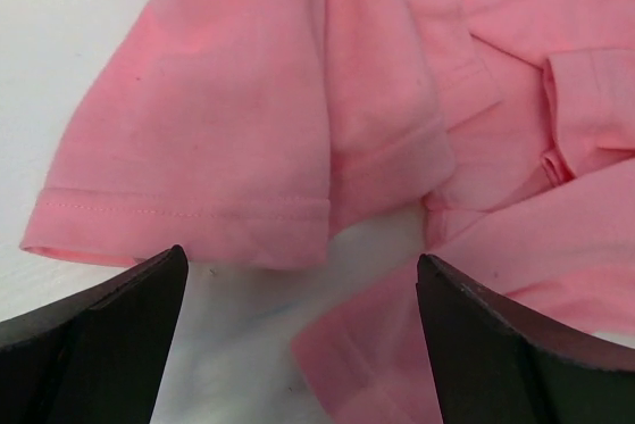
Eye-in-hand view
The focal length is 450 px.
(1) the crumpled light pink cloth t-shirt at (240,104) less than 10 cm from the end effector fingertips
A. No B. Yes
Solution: B. Yes
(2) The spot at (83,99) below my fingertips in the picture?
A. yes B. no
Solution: B. no
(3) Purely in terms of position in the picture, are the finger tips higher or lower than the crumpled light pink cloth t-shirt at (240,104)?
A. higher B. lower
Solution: B. lower
